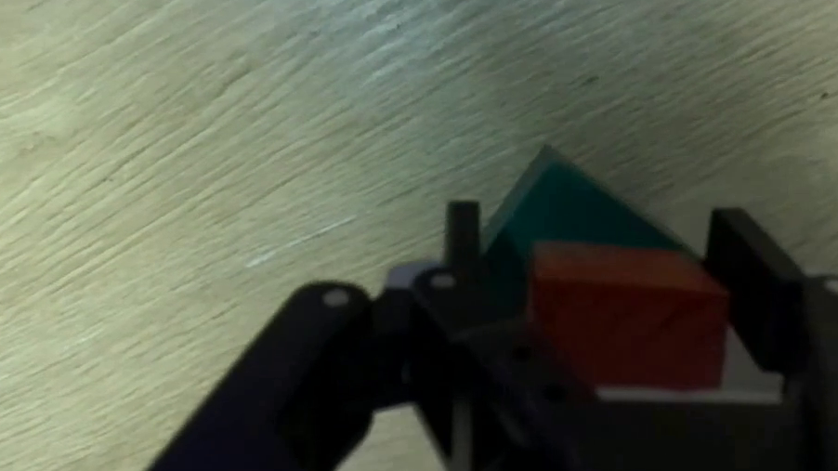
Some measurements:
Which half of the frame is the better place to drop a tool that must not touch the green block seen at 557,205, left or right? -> Left
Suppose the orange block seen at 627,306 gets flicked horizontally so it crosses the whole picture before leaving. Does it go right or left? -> Left
